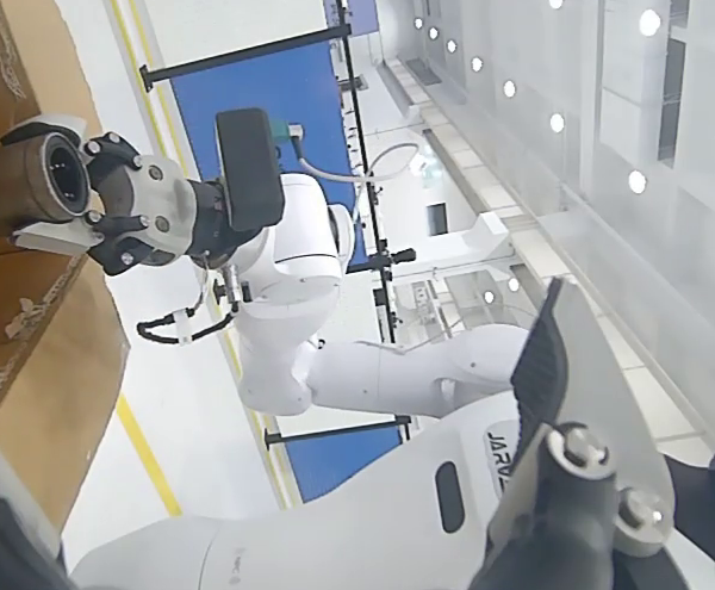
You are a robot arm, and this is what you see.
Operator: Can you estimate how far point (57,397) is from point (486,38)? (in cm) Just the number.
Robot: 849
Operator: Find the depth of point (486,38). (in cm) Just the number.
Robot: 784
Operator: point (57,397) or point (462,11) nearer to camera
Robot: point (57,397)
